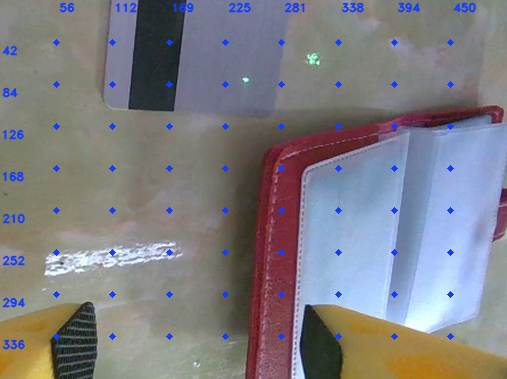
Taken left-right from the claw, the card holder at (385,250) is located 7 centimetres right.
